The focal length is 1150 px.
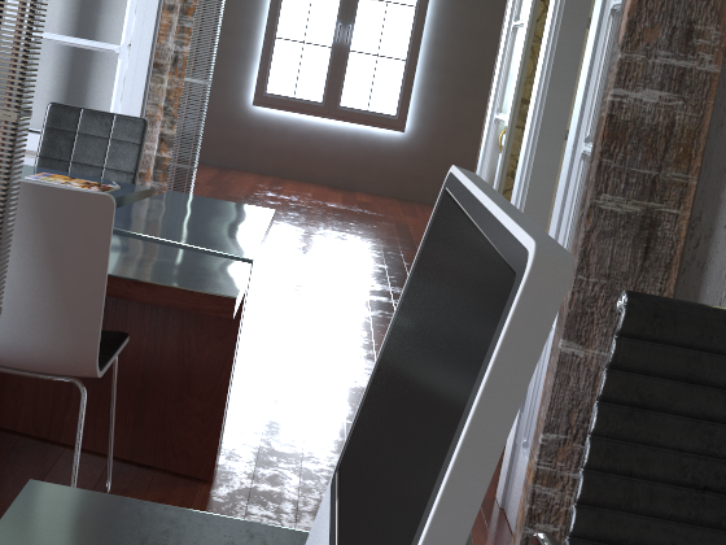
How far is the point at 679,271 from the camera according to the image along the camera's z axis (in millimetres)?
2128

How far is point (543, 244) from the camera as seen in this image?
2.07 feet

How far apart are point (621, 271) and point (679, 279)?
122mm

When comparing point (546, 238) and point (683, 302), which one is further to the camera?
point (683, 302)

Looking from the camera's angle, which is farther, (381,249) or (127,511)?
(381,249)

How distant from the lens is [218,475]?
11.6 feet

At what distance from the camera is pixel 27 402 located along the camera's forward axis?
11.5ft

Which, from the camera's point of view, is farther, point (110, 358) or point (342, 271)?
point (342, 271)

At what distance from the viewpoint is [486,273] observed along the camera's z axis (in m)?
0.73

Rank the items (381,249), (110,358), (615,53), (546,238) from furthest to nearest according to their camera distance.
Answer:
(381,249)
(110,358)
(615,53)
(546,238)

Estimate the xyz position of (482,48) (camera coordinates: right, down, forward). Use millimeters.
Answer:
(1221, -2276, 11631)

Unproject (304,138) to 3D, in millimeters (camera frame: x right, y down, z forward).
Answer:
(-608, -1383, 11762)

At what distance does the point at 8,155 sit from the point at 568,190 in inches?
76.2

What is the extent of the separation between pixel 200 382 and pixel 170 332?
6.7 inches

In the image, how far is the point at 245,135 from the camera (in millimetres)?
11745

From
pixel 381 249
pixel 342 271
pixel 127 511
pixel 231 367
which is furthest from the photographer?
pixel 381 249

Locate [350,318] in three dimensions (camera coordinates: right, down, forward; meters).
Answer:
(-0.07, 0.23, 5.97)

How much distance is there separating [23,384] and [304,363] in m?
1.65

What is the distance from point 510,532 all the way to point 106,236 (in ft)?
5.47

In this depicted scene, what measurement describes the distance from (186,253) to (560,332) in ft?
5.00

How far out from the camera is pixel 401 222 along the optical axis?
10.0 metres

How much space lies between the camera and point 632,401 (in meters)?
1.81

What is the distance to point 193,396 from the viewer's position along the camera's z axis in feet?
11.2
